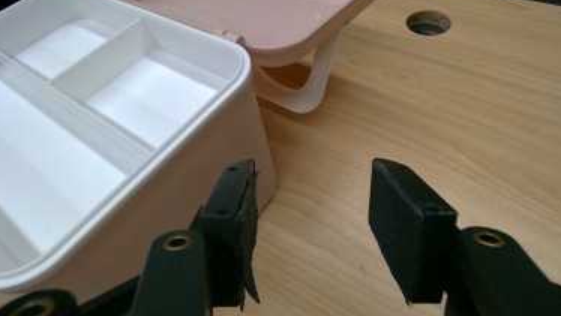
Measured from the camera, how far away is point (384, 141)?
0.29 metres

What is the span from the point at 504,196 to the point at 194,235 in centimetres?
26.1

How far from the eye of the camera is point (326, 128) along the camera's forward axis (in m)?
0.31

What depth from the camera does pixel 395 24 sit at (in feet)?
1.26

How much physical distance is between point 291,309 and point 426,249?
0.581 feet

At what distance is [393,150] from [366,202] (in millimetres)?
58

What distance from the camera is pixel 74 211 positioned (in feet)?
0.55

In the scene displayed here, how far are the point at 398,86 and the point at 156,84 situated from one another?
230 mm

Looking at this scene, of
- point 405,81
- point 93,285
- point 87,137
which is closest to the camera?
point 93,285

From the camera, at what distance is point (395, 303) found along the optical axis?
217 mm

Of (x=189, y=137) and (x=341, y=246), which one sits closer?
(x=189, y=137)

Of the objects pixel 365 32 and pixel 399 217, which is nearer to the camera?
pixel 399 217

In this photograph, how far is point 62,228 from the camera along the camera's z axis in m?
0.16

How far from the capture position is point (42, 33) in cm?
26.7

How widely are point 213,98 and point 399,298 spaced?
0.586 ft

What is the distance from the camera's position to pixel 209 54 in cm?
20.4

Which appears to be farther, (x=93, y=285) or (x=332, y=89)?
(x=332, y=89)

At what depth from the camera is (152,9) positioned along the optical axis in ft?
0.92

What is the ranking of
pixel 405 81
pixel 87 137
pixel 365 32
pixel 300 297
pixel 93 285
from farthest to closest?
pixel 365 32 > pixel 405 81 > pixel 300 297 > pixel 87 137 > pixel 93 285

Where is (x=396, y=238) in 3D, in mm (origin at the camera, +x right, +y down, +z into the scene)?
(29, 20, 81)

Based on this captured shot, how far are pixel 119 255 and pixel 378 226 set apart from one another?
0.12m

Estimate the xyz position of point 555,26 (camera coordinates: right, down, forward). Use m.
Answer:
(0.296, -0.142, 0.344)

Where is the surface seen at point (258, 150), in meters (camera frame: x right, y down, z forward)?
(-0.015, -0.005, 0.222)
